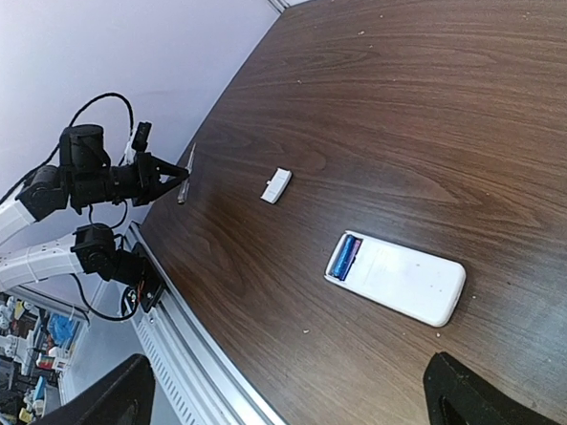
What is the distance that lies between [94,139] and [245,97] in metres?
0.331

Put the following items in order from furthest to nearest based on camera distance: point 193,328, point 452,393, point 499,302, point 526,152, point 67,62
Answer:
point 67,62 > point 193,328 > point 526,152 > point 499,302 > point 452,393

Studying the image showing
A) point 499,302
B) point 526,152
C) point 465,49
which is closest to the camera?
point 499,302

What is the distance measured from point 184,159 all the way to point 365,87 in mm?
453

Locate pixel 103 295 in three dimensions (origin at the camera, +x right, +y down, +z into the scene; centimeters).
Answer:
(-44.3, 20.7, 70.0)

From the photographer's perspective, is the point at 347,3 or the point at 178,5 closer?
the point at 347,3

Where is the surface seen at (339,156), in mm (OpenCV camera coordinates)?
(70, -70, 395)

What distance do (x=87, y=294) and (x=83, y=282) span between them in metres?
0.037

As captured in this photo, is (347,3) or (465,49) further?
(347,3)

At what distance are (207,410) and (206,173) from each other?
41.6 centimetres

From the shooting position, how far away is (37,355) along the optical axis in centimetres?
97.9

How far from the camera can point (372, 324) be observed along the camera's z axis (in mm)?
275

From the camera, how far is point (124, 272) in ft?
1.775

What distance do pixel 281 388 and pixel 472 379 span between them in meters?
0.274

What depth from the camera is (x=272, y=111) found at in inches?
21.44

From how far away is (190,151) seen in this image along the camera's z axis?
0.704m

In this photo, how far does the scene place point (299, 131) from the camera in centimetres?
46.9

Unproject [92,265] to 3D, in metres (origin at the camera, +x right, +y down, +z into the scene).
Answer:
(-0.331, 0.092, 0.491)

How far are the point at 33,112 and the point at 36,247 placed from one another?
305mm

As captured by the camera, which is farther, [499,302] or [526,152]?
[526,152]

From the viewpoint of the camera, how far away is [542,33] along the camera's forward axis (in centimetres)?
25.8

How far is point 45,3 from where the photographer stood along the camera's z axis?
0.470m

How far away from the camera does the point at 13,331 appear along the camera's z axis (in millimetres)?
1186
